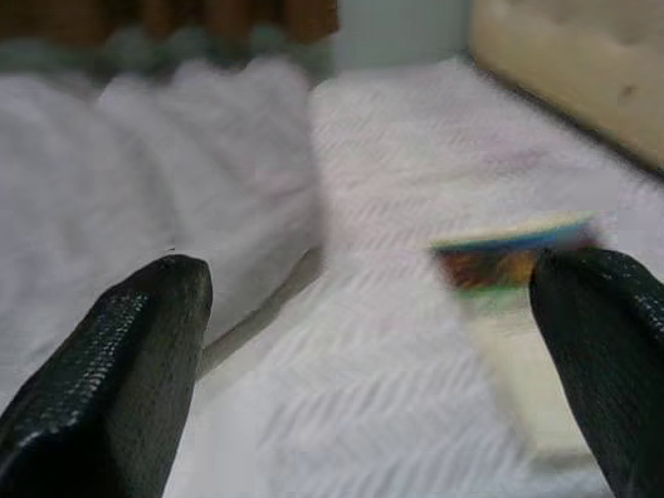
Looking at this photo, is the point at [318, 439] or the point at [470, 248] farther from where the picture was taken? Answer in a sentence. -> That would be the point at [470, 248].
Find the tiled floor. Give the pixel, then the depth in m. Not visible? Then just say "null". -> null
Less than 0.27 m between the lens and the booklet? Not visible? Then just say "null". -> no
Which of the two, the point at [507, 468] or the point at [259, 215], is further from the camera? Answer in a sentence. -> The point at [259, 215] is further.
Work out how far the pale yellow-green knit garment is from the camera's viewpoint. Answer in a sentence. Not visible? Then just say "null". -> null
